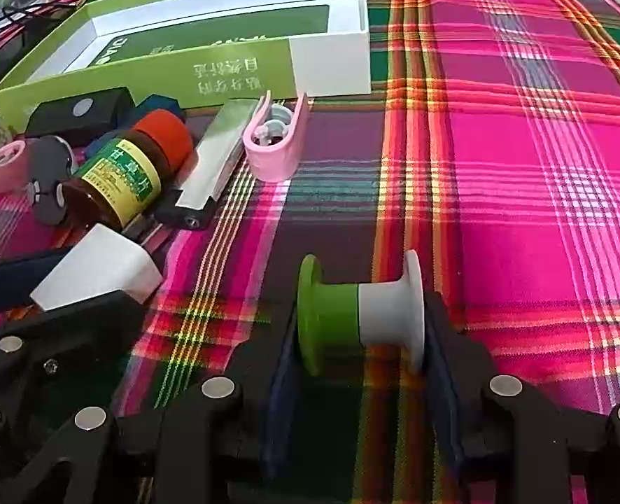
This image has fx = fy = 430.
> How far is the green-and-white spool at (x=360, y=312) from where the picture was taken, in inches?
I'd say 4.1 inches.
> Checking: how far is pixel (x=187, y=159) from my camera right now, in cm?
Looks like 17.6 centimeters.
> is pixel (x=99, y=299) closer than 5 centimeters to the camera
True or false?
false
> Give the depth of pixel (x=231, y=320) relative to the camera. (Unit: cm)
Close to 13.7 centimeters.
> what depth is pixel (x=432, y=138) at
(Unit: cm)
Depth: 17.7 centimeters.
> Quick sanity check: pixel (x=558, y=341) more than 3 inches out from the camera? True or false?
true
